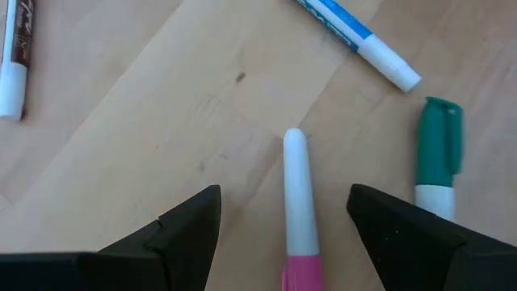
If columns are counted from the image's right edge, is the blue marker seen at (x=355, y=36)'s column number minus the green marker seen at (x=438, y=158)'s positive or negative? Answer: Positive
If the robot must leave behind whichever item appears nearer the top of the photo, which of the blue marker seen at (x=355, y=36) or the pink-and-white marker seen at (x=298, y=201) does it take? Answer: The pink-and-white marker
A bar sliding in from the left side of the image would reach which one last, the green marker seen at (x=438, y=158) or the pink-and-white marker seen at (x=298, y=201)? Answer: The green marker
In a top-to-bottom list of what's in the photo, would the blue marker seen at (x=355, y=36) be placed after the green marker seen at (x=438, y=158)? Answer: No
